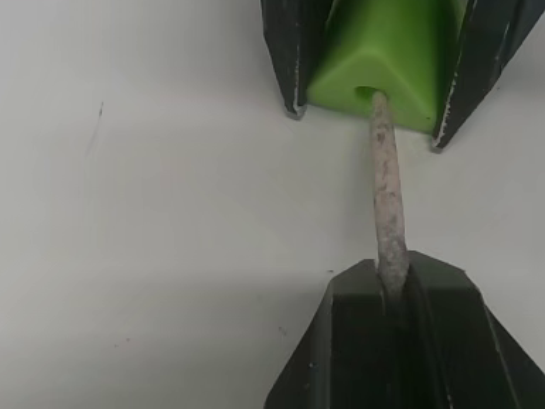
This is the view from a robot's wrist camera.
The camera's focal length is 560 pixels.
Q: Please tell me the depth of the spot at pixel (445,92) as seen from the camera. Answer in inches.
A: 4.3
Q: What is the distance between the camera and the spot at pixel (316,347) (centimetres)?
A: 7.2
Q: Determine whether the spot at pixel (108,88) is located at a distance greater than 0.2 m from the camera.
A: No
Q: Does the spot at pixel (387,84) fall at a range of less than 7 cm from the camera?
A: No
